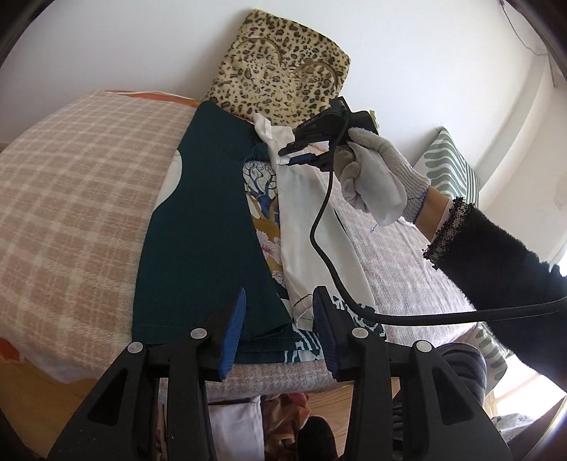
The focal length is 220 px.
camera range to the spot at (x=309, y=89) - 53.7 centimetres.
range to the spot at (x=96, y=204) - 15.7 centimetres.
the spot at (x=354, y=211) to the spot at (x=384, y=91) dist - 58.3 centimetres.
